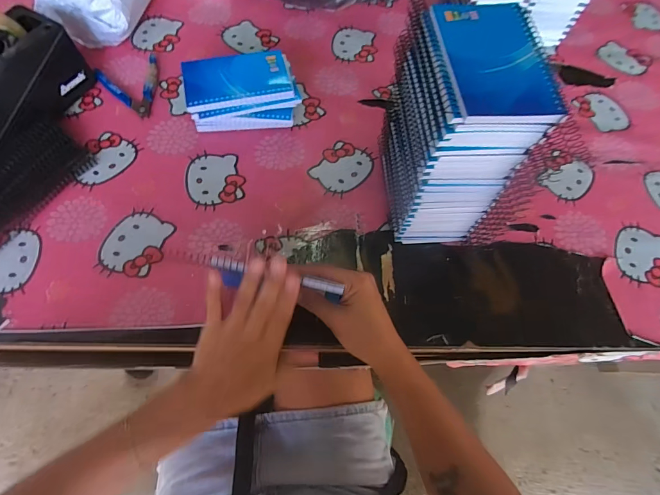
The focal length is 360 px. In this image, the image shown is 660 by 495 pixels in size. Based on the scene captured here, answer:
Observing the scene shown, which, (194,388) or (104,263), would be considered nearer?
(194,388)

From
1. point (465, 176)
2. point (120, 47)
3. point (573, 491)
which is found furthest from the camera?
point (573, 491)

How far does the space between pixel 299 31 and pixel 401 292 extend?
48.0 cm

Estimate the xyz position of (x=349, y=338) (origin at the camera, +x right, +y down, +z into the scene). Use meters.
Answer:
(0.019, 0.089, 0.357)

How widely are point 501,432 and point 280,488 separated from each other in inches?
40.52

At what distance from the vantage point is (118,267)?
42.4cm

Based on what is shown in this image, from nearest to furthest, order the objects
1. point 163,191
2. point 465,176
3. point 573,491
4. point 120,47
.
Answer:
point 465,176
point 163,191
point 120,47
point 573,491

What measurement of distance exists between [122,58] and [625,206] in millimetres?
774

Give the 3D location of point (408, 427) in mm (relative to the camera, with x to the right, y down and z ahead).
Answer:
(78, 179, 365)

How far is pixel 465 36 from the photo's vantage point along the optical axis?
0.309 meters

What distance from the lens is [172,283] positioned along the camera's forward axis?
0.418 metres

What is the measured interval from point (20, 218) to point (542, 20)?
82.4 centimetres

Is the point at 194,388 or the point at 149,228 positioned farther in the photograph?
the point at 149,228

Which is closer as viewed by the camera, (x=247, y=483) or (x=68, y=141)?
(x=247, y=483)

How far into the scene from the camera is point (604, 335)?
429 mm

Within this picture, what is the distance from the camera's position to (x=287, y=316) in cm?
34.8

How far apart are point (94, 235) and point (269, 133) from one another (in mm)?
259

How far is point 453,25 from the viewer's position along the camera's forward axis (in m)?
0.314

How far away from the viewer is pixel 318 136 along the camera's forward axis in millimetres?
520

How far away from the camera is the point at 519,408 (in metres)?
1.229

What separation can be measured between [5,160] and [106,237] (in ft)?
0.507

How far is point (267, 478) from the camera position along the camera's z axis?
44.6cm

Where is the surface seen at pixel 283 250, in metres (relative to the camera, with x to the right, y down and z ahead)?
(-0.057, 0.003, 0.445)
